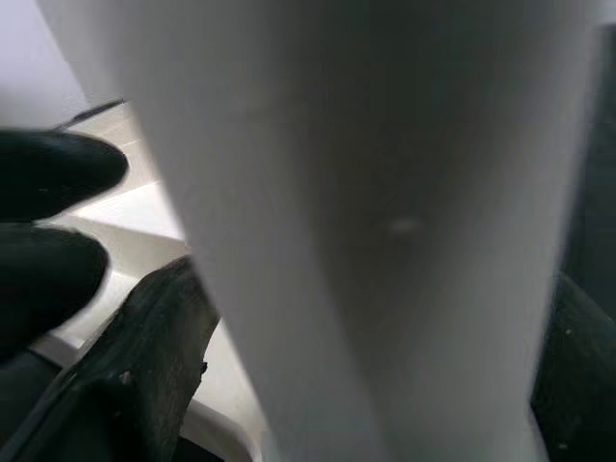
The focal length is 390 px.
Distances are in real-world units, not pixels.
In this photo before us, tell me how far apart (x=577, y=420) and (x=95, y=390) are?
0.234 feet

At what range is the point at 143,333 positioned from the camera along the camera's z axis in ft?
0.20

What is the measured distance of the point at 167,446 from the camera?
0.207ft

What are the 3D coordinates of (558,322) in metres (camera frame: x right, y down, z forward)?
(0.041, 0.016, 0.064)

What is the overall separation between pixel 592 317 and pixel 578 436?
0.059 ft

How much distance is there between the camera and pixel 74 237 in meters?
0.08

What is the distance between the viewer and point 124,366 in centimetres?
5.7

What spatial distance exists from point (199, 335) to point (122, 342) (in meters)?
0.02

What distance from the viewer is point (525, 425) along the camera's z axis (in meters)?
0.07

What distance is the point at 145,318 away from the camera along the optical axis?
6.5 centimetres

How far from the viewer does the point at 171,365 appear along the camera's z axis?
6.6cm

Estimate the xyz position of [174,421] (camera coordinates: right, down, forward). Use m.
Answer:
(-0.023, 0.033, 0.066)

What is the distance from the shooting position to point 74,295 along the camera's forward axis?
0.07 metres

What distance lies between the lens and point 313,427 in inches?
2.58

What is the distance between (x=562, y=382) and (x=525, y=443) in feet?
0.04

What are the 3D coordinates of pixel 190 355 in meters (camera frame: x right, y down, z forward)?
(-0.022, 0.024, 0.073)

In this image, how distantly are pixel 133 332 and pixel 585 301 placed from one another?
74mm
